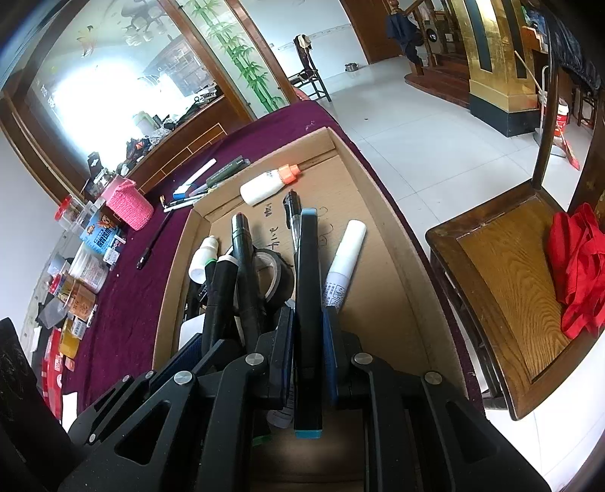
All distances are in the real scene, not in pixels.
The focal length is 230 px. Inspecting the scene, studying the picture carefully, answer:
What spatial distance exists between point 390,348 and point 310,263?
67mm

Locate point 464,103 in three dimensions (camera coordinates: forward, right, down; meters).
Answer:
(1.385, 1.455, -1.376)

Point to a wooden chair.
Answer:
(507,287)

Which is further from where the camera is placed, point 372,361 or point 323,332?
point 323,332

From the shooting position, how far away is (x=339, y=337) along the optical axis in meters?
0.092

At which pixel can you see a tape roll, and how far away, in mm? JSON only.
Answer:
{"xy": [278, 273], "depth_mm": 160}

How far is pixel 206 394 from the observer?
6.4 cm

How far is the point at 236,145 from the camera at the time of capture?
46.8cm

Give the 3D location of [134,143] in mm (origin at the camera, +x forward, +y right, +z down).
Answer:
(945, -967, -638)

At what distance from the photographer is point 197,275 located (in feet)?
0.693

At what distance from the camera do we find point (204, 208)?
0.930 feet

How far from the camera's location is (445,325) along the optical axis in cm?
7.7

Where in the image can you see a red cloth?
(578, 265)

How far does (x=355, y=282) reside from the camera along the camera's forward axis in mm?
149

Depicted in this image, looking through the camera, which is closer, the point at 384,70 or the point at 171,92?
the point at 171,92

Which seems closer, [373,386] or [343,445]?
[373,386]

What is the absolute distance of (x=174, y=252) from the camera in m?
0.316

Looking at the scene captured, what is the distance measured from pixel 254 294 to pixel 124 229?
644mm

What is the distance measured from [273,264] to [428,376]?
0.128m

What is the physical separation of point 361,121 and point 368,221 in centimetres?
215.3
